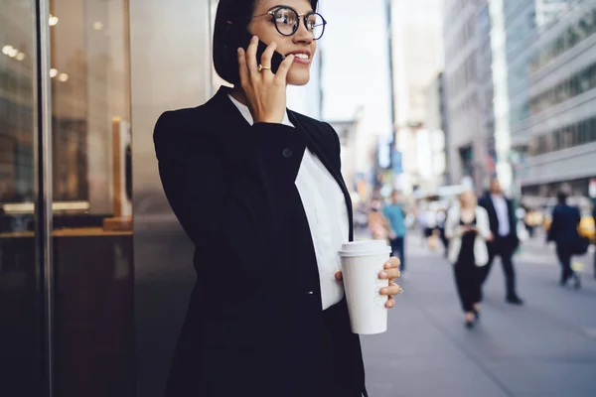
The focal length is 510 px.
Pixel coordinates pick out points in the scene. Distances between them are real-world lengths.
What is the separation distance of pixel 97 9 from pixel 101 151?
93cm

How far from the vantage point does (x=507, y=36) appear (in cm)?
5053

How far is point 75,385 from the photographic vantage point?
2.85 m

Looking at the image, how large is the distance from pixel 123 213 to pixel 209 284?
6.77 ft

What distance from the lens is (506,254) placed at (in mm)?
8688

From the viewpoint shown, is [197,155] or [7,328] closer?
[197,155]

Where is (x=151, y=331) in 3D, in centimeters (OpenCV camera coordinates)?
(-75, 68, 262)

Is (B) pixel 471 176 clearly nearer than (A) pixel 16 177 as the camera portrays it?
No

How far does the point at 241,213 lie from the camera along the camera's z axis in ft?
3.78

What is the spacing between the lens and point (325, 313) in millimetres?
1397

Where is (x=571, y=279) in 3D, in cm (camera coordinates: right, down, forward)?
(592, 175, 1112)

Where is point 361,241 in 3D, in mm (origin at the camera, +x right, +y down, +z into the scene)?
(160, 110, 1306)

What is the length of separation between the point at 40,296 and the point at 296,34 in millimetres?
2245

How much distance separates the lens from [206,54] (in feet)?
8.94

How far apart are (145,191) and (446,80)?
2896 inches

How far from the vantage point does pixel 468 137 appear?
61.5 meters

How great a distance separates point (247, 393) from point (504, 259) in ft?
27.2

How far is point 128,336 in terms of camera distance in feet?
9.26

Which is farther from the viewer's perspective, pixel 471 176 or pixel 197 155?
pixel 471 176

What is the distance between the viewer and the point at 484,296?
9.62 metres

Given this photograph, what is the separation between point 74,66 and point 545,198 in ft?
149

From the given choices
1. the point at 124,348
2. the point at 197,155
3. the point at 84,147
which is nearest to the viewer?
the point at 197,155

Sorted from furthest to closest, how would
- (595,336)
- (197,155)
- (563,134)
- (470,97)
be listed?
(470,97)
(563,134)
(595,336)
(197,155)
